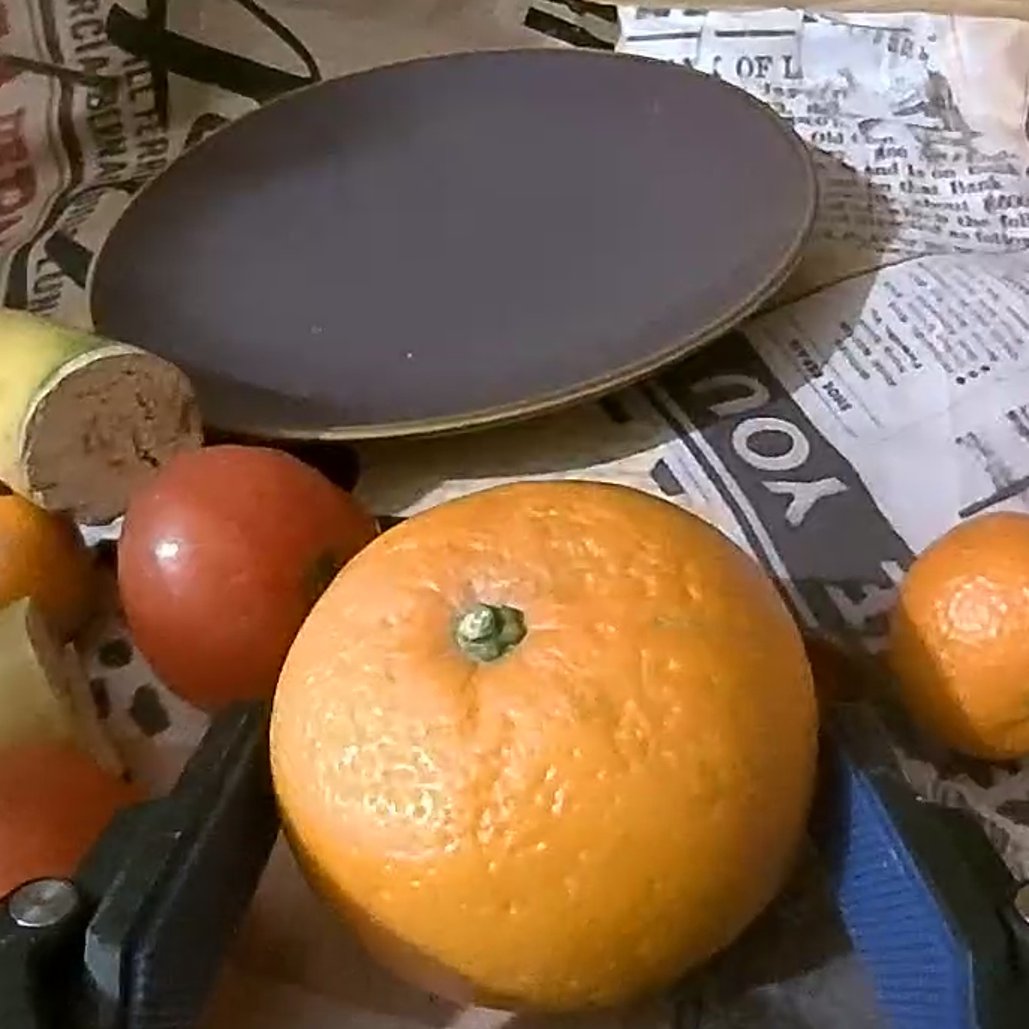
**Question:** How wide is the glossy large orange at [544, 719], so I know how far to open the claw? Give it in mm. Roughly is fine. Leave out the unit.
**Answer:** 59

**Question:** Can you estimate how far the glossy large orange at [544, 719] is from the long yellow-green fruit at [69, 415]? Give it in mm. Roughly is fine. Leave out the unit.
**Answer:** 106

